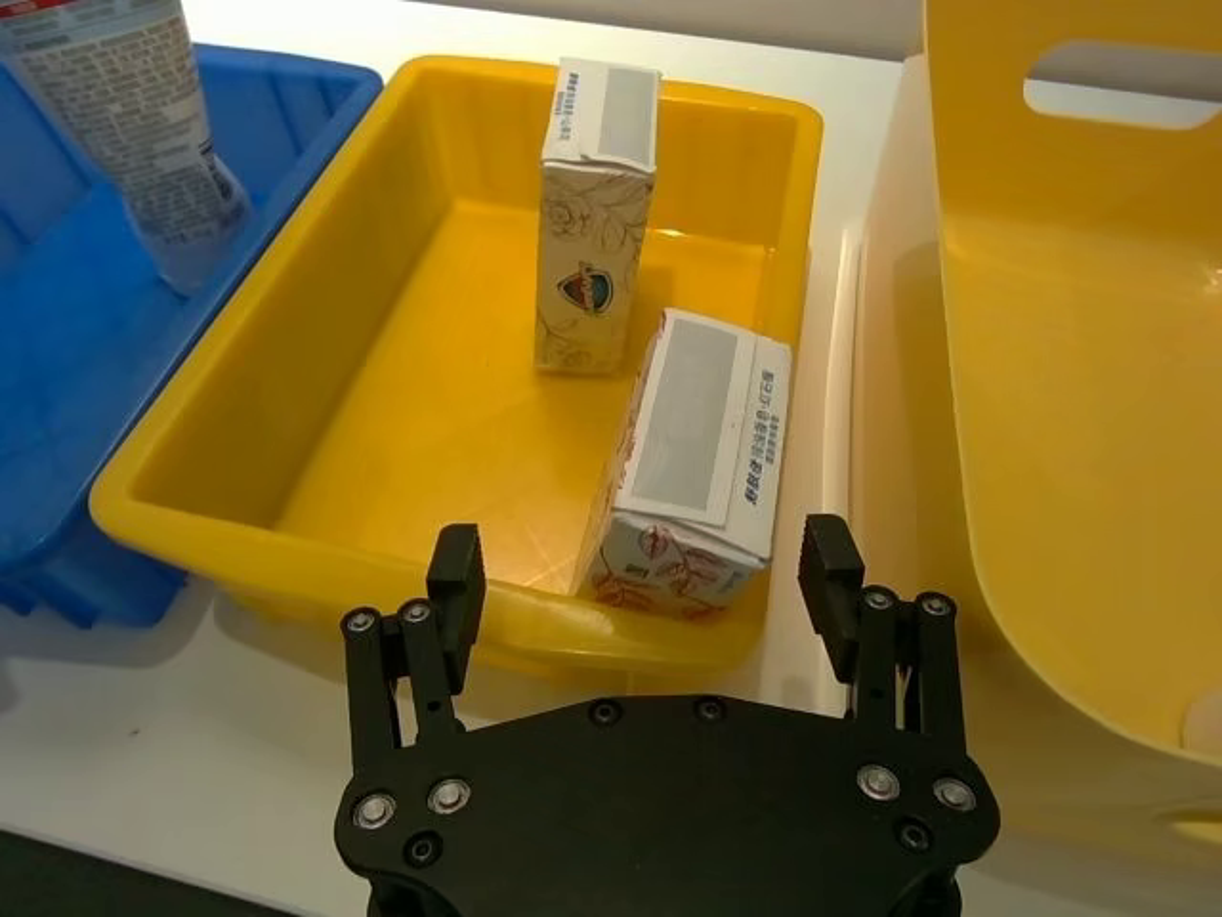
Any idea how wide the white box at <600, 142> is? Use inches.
Approx. 1.3 inches.
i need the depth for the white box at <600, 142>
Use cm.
Approx. 22.1 centimetres.
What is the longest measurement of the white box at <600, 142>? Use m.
Approx. 0.104 metres.
